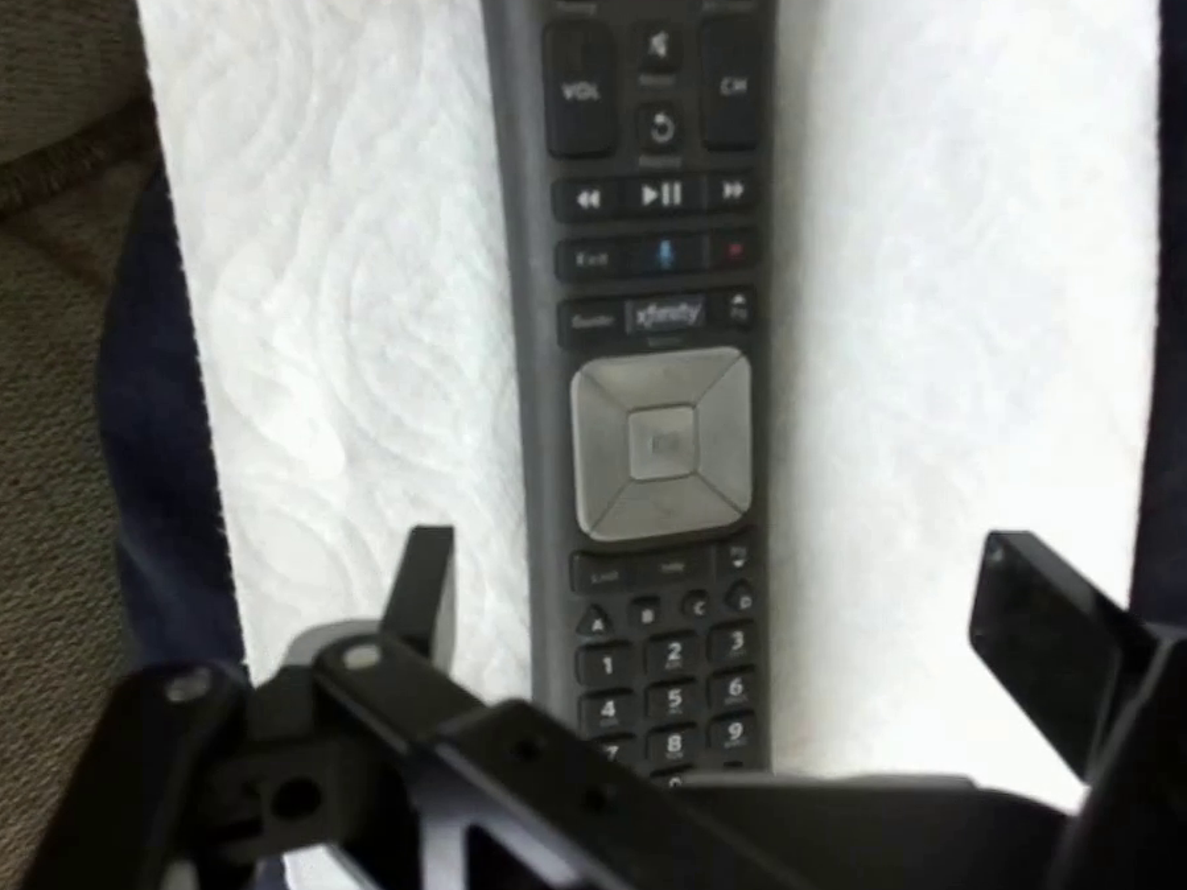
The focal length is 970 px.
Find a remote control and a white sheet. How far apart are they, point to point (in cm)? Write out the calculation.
Remote control: at (655, 444), depth: about 17.6 cm
White sheet: at (946, 312), depth: about 18.3 cm
Offset across the image: about 6.1 cm
Depth offset = 18.3 - 17.6 = 0.7 cm
Straight-line distance = sqrt(offset across the image^2 + depth offset^2) = sqrt(6.1^2 + 0.7^2) = 6.1 cm
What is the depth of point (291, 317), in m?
0.18
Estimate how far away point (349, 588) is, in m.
0.19
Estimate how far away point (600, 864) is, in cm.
7.6
